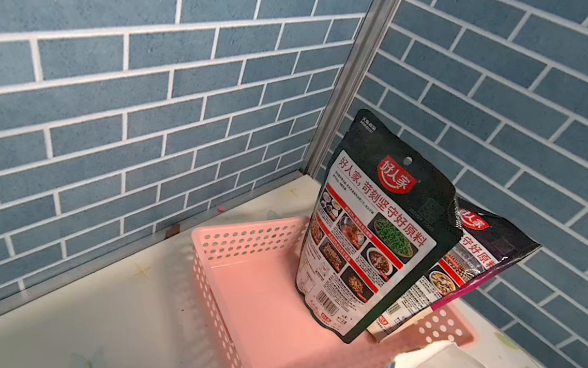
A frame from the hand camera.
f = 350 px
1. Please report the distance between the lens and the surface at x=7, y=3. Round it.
9 in
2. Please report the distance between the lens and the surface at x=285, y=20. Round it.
20 in
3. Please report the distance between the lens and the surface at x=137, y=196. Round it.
18 in
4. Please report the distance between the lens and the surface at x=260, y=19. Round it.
19 in
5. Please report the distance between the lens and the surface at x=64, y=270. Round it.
17 in
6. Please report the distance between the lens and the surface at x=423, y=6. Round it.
26 in
